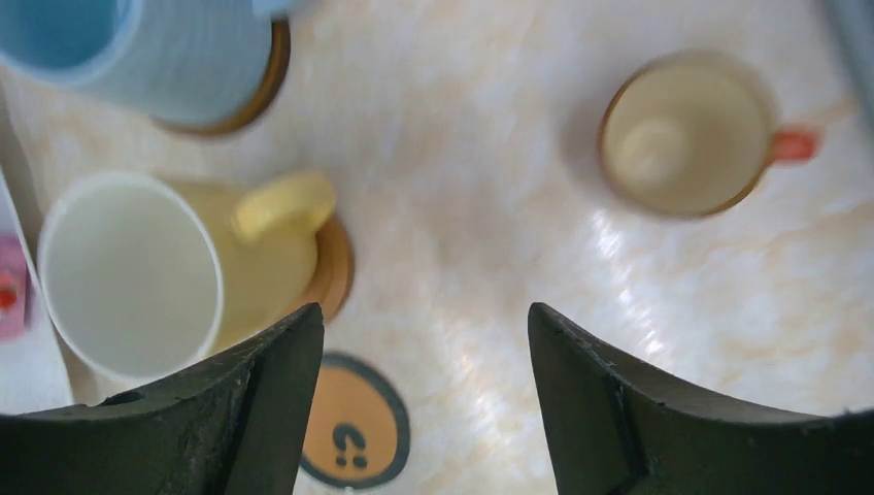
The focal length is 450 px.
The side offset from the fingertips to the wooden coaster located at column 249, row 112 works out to 0.106 m to the left.
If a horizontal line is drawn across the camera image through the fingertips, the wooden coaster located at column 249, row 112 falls above it.
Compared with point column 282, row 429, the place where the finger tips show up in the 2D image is higher.
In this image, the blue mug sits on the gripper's left.
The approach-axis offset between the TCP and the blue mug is 0.111 m.
